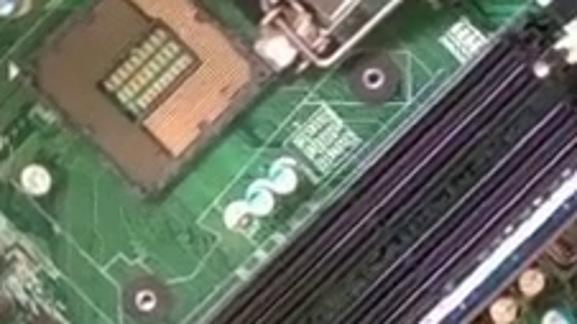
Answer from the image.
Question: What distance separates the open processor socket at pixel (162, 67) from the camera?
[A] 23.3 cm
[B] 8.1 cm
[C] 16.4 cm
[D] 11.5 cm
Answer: [A] 23.3 cm

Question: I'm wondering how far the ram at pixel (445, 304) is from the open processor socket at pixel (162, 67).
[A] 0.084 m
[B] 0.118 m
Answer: [A] 0.084 m

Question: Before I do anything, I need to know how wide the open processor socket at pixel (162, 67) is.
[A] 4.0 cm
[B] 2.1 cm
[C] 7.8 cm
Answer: [A] 4.0 cm

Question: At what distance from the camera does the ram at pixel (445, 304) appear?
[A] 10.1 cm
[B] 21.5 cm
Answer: [B] 21.5 cm

